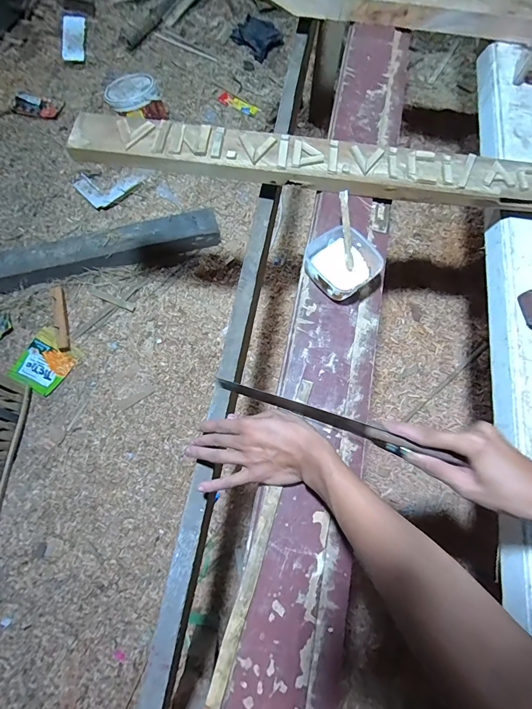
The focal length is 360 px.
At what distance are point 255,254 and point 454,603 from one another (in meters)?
0.508

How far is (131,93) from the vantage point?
48.12 inches

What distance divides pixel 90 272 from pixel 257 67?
1.162m

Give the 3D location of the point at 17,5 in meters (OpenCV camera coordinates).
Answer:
(-1.023, -1.441, 1.488)

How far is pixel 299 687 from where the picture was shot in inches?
15.09

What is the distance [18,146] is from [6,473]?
1233 mm

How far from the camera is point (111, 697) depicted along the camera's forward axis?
33.35 inches

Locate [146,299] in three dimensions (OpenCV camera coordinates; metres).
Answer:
(-0.384, -0.177, 1.159)

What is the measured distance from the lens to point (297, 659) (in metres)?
0.392

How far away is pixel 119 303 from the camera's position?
1.158m

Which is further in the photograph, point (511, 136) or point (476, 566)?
point (476, 566)

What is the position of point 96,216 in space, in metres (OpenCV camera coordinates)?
(-0.610, -0.494, 1.296)

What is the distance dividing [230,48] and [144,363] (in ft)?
4.853

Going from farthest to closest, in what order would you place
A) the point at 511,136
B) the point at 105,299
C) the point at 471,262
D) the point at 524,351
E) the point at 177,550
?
the point at 105,299, the point at 471,262, the point at 511,136, the point at 524,351, the point at 177,550

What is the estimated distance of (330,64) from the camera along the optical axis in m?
1.181

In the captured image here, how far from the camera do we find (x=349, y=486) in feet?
1.170

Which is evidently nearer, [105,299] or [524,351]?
[524,351]

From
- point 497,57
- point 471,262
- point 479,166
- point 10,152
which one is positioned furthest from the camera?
point 10,152

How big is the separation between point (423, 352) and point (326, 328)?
53.6cm

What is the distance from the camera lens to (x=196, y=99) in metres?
1.483

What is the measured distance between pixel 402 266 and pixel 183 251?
69.8 cm

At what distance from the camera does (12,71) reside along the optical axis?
4.953 ft

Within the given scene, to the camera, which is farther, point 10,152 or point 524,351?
point 10,152
